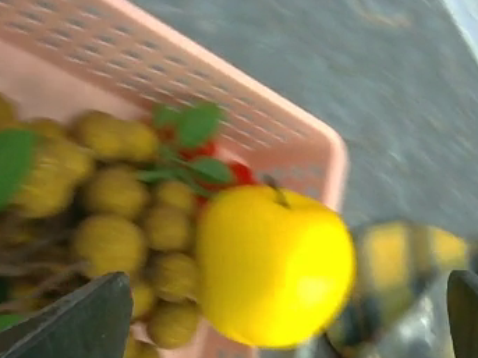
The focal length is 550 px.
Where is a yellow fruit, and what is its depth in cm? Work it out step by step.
Pixel: (275, 251)
Edges: (275, 190), (275, 347)
Size in the image = 347 - 190 = 157 px
Real size ≈ 7.4 cm
Depth = focal length · real size / size in the image = 550 · 7.4 / 157 = 25.9 cm
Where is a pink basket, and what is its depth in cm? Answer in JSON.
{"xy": [11, 21], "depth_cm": 25.2}
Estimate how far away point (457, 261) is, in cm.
56.6
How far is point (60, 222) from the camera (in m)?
0.220
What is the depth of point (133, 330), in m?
0.237
